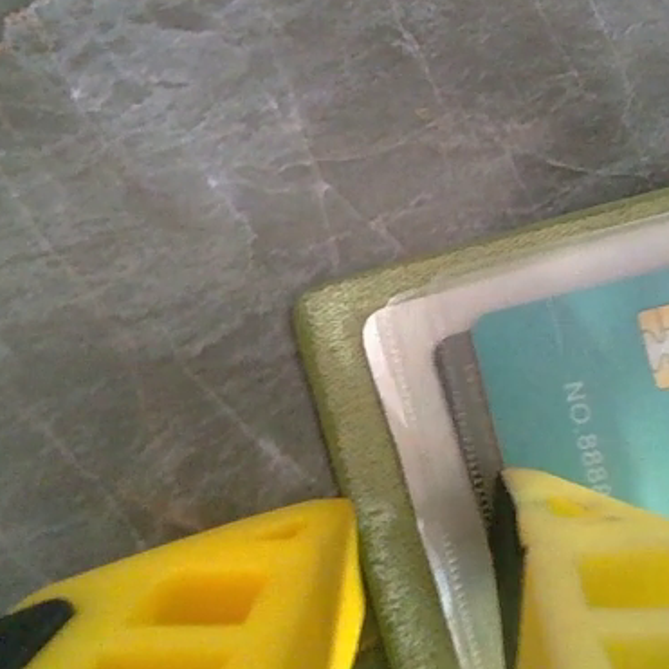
Lining up the fingers on the olive-yellow card holder at (332, 356) means moving them 0.013 m to the left and 0.017 m up.
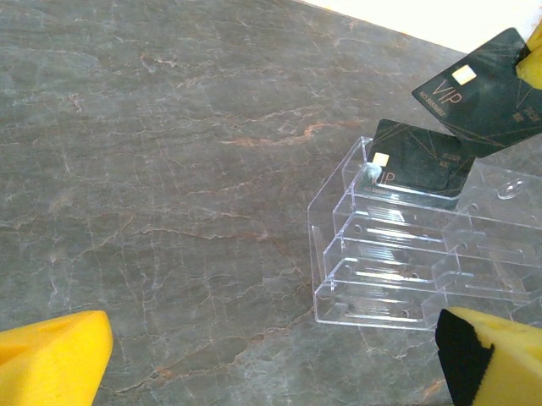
Lining up the fingers on the black VIP card at (487, 94) means moving them 0.121 m to the right and 0.047 m up.
